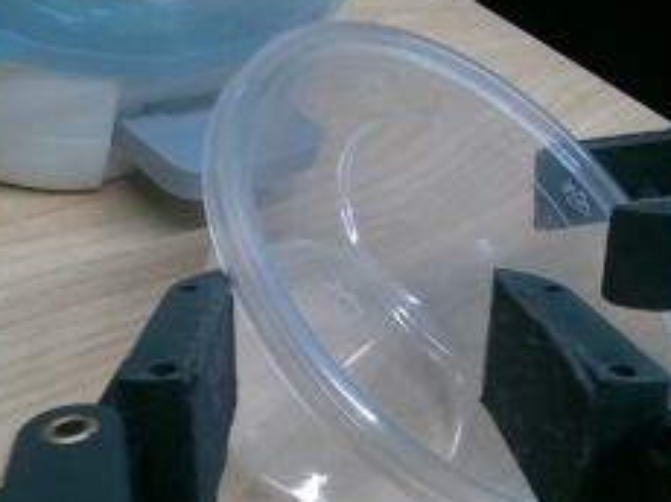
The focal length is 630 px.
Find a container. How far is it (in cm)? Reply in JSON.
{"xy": [401, 179], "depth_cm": 18.7}
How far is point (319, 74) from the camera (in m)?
0.166
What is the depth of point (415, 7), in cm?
48.8
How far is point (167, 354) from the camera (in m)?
0.077
